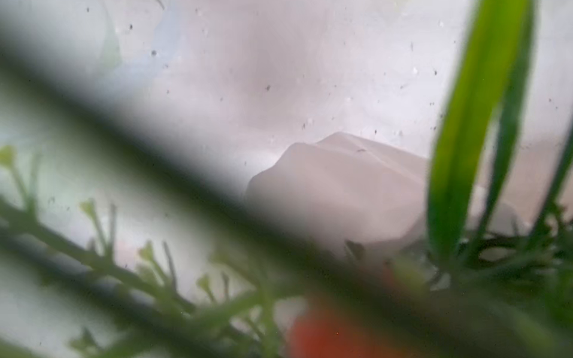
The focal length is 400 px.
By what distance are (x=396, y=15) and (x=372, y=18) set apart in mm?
18

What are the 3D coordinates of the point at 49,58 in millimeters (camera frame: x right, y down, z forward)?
(-138, -67, 234)

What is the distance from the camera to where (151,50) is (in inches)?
9.55

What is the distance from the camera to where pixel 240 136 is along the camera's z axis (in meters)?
0.257

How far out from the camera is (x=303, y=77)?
26.0 centimetres

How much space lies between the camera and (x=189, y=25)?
0.803 feet

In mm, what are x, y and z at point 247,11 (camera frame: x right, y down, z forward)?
(-25, -101, 250)

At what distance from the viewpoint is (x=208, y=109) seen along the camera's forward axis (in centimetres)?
25.2

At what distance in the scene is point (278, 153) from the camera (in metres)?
0.261

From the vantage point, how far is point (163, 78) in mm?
245

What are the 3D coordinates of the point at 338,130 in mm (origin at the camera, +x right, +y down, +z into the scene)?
(35, -31, 267)

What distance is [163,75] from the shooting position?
24.5cm

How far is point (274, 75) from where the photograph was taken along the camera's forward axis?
257 mm
